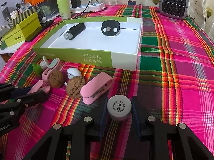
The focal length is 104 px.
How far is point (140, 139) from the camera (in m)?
0.066
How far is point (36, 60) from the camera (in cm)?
20.4
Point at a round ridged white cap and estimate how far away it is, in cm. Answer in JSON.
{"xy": [119, 106], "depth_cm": 10.6}
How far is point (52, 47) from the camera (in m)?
0.231
